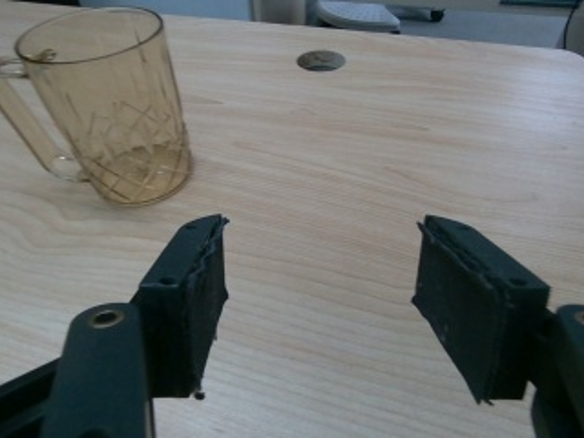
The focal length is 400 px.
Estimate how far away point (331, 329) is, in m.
0.194
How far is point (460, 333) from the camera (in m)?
0.081
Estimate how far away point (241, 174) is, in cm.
27.9
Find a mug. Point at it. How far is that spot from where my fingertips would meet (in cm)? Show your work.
Where the fingertips would meet: at (319, 241), depth ~ 11.2 cm
Mug: at (130, 150), depth ~ 23.7 cm
Ahead = object depth - fingertip depth = 23.7 - 11.2 = 12.5 cm
Right of the fingertips ~ -10.3 cm
Down from the fingertips ~ -4.7 cm
Distance = sqrt(ahead**2 + right**2 + down**2) = sqrt(12.5**2 + (-10.3)**2 + (-4.7)**2) = 16.9 cm
